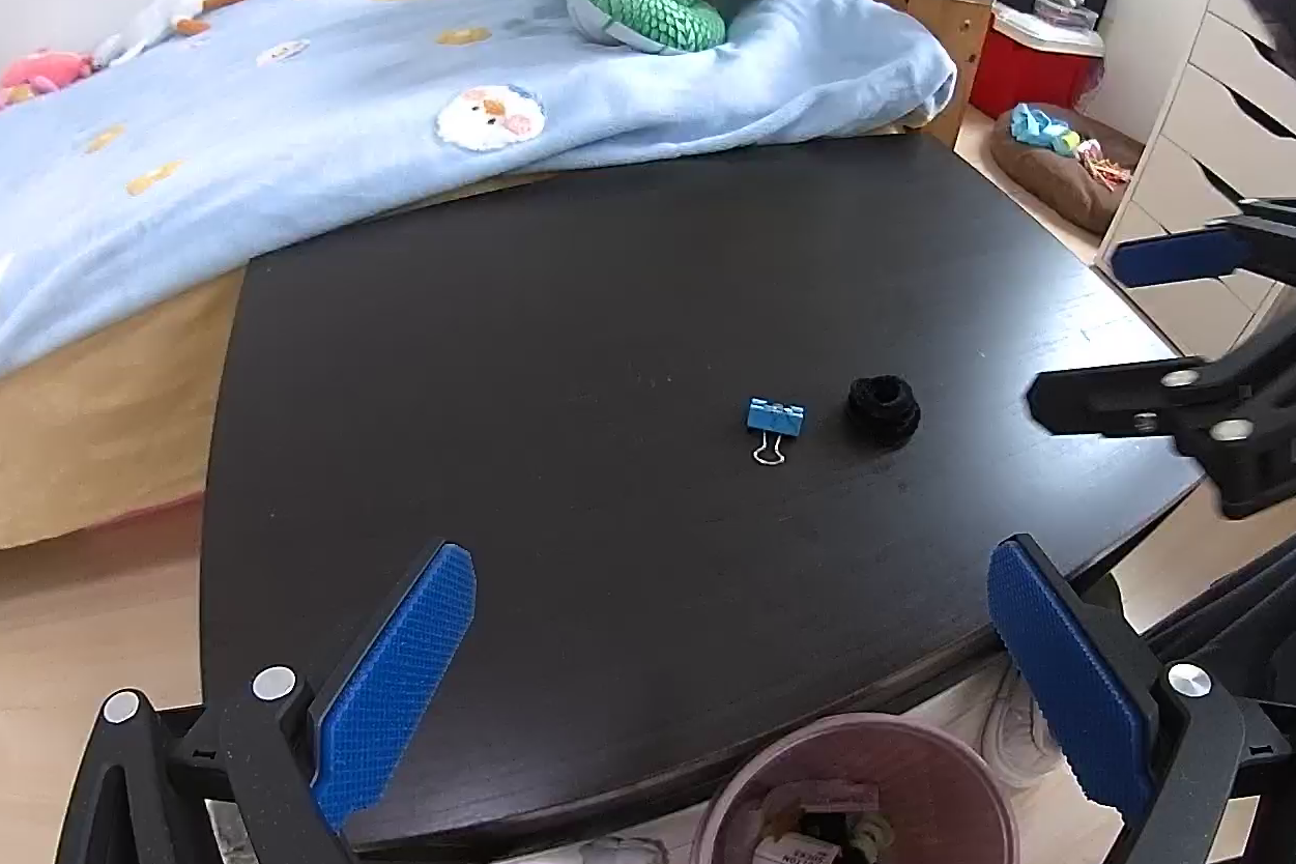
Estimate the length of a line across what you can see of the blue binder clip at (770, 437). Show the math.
Actual size ≈ 2.9 cm
Edge pixels: (765, 464), (777, 403)
Apparent size = √((777 − 765)² + (464 − 403)²) = 62 px
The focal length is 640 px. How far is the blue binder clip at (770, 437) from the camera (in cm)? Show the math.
Distance from the camera = focal length × actual size / apparent size = 640 × 2.9 / 62 = 29.9 cm
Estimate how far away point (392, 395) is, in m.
0.30
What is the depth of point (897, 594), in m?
0.25
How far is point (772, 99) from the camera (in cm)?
49.4
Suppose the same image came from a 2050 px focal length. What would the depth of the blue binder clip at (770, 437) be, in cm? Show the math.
Distance from the camera = focal length × actual size / apparent size = 2050 × 2.9 / 62 = 95.9 cm
